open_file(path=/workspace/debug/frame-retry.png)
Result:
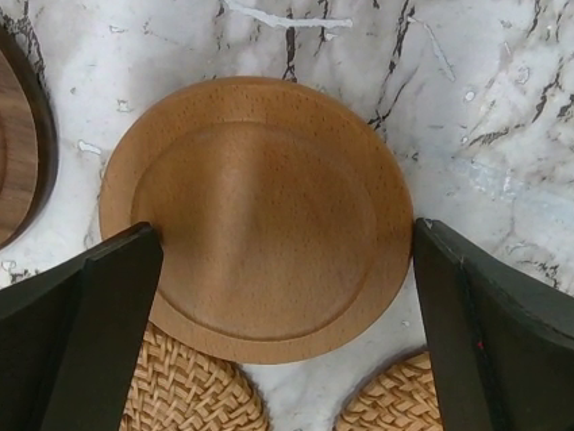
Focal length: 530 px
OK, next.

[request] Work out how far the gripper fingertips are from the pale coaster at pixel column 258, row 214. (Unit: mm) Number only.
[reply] 10
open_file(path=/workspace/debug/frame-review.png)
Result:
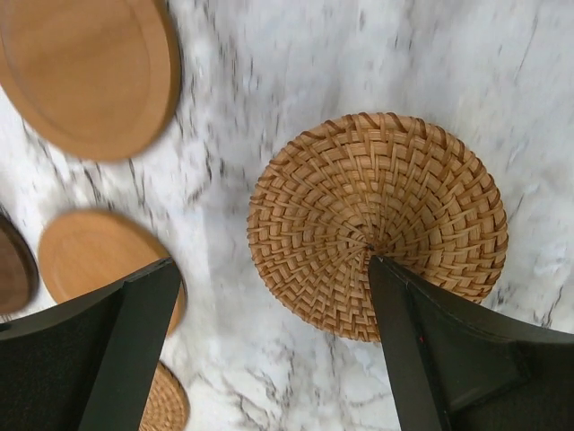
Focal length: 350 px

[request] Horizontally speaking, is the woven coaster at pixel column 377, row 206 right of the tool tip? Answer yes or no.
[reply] Yes.
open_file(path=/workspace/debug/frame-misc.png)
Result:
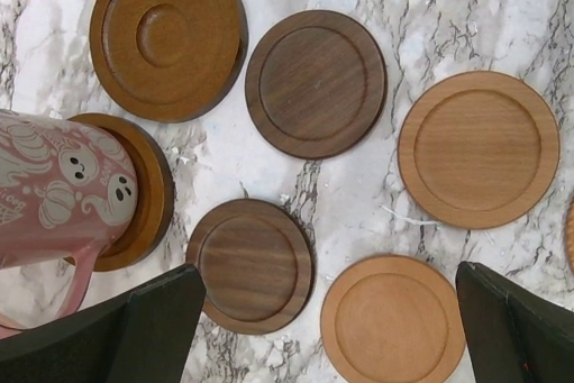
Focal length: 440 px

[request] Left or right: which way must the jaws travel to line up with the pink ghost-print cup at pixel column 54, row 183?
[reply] left
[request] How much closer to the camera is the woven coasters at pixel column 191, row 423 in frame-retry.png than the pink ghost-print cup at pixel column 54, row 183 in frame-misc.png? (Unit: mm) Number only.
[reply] 45
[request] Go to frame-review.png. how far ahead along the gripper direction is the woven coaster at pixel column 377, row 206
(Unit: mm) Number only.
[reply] 14
